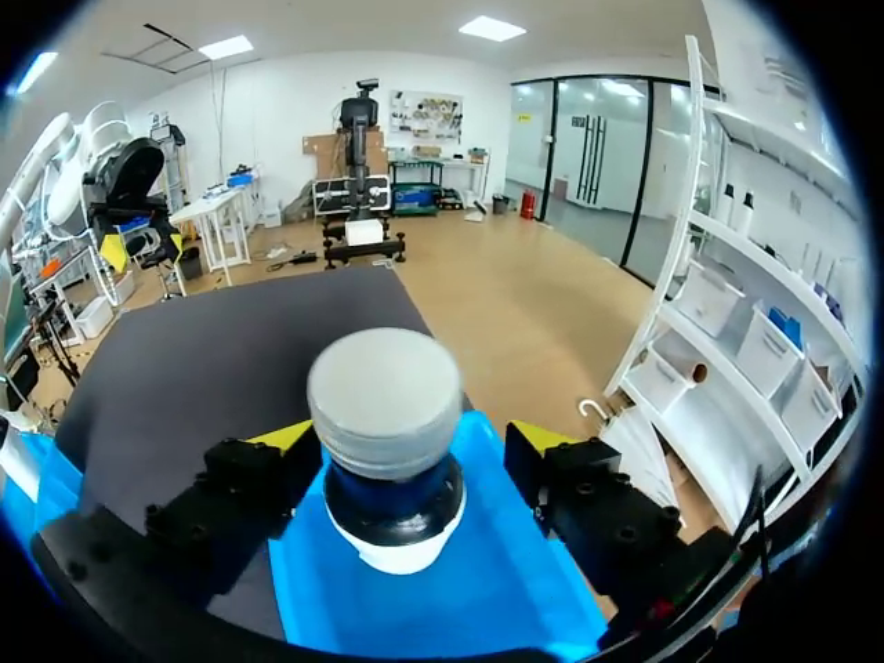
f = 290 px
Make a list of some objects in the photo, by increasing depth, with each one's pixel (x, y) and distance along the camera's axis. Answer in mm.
white storage bin: [660, 383], 918 mm
white table: [228, 196], 1764 mm
black trash can: [189, 263], 1978 mm
cardboard box: [329, 149], 3146 mm
red fire extinguisher: [528, 205], 3749 mm
cardboard box: [431, 152], 3768 mm
black trash can: [500, 202], 3853 mm

